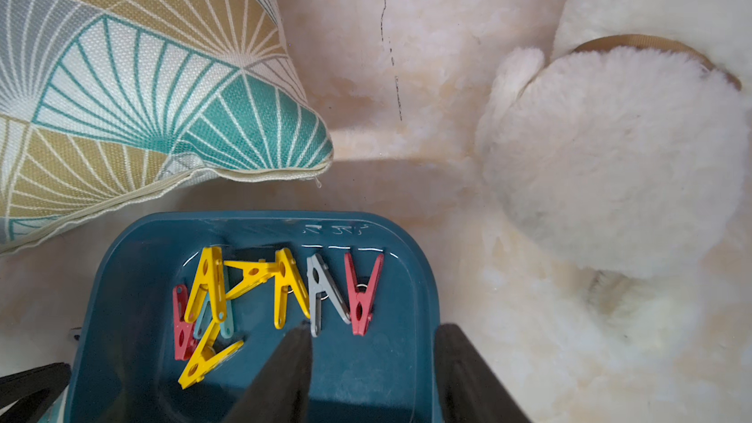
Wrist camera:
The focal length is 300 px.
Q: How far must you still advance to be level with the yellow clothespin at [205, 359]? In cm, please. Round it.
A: ~9 centimeters
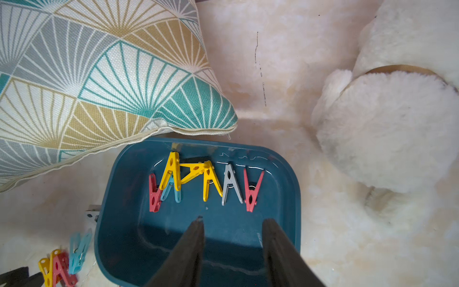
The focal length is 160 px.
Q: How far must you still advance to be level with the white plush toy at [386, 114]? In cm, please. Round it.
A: ~8 centimeters
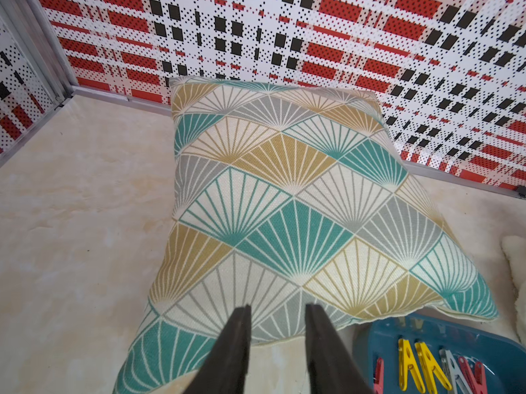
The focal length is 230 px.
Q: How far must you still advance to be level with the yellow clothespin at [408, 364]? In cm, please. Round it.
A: ~11 centimeters
